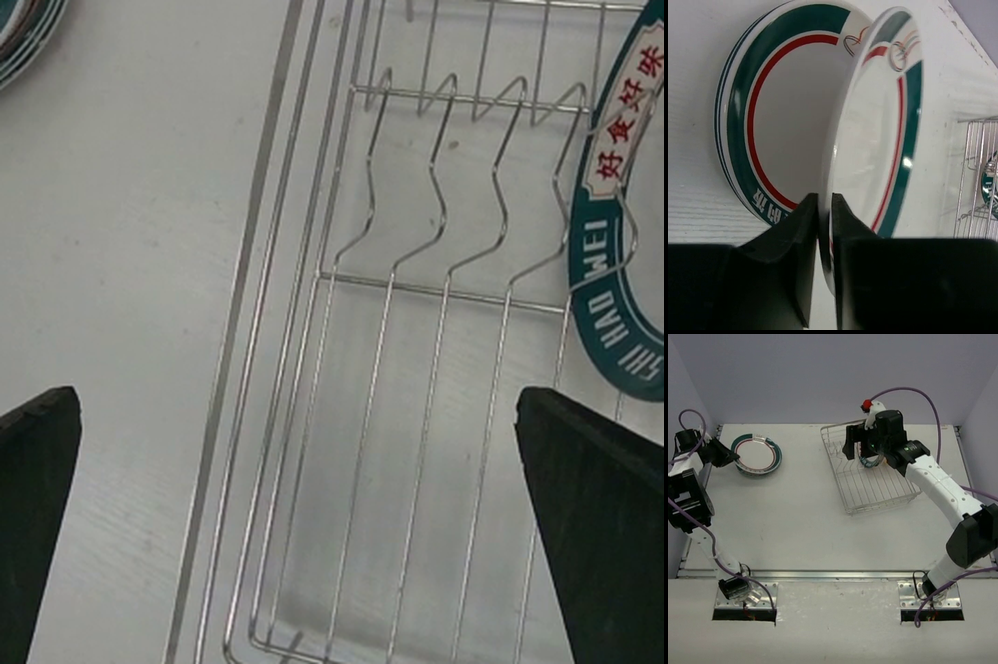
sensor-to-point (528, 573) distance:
374 mm
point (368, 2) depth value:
429 mm
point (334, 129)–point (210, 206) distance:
86 mm
